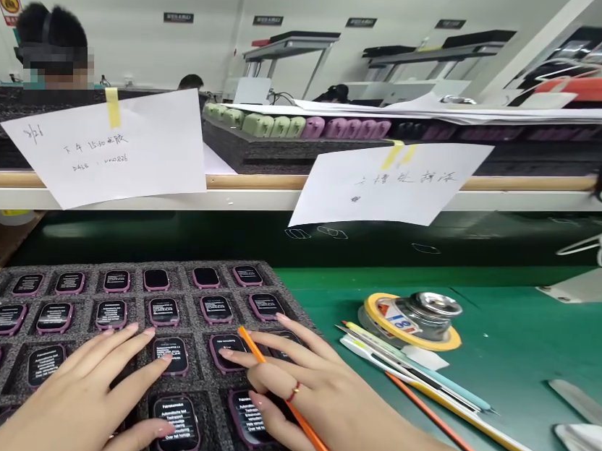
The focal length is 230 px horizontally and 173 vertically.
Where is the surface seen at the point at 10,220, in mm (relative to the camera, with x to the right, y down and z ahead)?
(-518, -25, 255)

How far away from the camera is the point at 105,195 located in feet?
0.54

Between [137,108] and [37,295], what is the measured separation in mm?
317

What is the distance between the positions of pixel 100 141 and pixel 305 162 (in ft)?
0.60

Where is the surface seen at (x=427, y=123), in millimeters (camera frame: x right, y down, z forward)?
(98, -122, 318)

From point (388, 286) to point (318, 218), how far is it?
0.31 meters

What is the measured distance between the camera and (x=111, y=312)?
0.714ft

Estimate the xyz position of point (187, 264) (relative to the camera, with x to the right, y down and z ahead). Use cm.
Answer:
(-15.8, 8.3, 34.8)

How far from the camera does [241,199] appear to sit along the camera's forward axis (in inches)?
9.66

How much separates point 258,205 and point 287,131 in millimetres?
91

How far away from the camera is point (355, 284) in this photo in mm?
515

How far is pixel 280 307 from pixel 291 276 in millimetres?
136

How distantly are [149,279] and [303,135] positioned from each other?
1.086ft

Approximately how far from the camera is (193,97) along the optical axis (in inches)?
5.97

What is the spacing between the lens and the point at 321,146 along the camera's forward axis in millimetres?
249

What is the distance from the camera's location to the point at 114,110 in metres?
0.13

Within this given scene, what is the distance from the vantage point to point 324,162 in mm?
248

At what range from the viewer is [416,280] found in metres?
0.59
